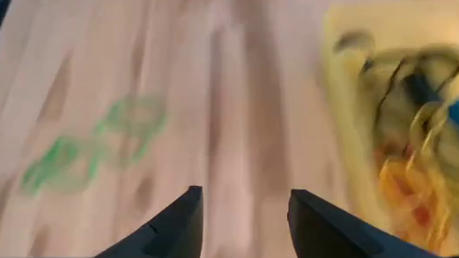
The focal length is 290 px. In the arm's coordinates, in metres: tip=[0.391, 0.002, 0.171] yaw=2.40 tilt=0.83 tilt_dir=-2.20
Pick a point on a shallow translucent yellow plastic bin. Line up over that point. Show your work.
Shallow translucent yellow plastic bin: at (452, 19)
Spot straight below the gripper: (257, 252)
Error right in the image ≈ 0.247 m
Error up in the image ≈ 0.260 m
Image right, in the arm's axes = (cos(yaw), sin(yaw)) = (cos(2.40), sin(2.40)) = (-0.737, 0.675)
Image up, in the arm's axes = (-sin(yaw), cos(yaw)) = (-0.675, -0.737)
Move = error right * image right + error up * image up = 0.247 * (-0.737, 0.675) + 0.260 * (-0.675, -0.737) = (-0.358, -0.025) m
New position = tip + move = (0.391, 0.002) + (-0.358, -0.025) = (0.033, -0.023) m
Distance to move = sqrt((-0.358)^2 + (-0.025)^2) = 0.359 m
Lined up to begin with (within 0.02 m)? 0.359 >= 0.02, so no
